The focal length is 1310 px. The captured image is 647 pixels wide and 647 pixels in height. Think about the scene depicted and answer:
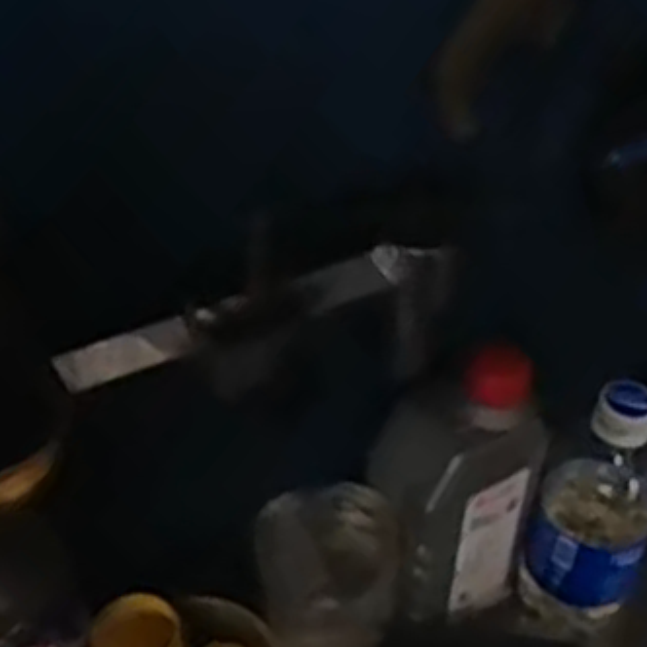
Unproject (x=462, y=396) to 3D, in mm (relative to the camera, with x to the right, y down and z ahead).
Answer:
(66, 35, 623)

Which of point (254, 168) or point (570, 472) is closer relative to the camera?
point (254, 168)

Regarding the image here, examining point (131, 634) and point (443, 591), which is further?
point (443, 591)

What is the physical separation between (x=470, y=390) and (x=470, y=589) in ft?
0.434

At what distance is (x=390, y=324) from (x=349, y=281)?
0.128 feet

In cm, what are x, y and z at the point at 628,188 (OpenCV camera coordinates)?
(14.8, -6.5, 63.5)

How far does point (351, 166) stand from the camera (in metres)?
0.535

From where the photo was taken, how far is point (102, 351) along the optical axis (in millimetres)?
510

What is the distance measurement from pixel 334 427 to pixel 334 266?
109mm

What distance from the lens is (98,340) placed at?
510mm

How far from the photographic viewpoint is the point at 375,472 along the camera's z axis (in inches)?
25.58

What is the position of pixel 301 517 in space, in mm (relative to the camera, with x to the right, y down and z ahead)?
(-12, 102, 684)

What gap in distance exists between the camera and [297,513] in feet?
2.242

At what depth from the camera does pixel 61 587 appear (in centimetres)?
48.5

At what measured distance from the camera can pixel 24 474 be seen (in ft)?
1.301

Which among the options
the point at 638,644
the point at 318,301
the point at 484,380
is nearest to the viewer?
the point at 318,301

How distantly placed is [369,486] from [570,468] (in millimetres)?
114

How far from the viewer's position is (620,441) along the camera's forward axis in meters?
0.635

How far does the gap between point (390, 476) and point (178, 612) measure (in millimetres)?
123

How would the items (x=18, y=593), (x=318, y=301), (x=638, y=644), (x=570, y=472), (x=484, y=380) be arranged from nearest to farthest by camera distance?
(x=18, y=593)
(x=318, y=301)
(x=484, y=380)
(x=570, y=472)
(x=638, y=644)

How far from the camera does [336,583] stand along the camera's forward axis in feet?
2.320

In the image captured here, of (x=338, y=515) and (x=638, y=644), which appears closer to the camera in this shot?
(x=338, y=515)

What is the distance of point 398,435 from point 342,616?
11.1cm
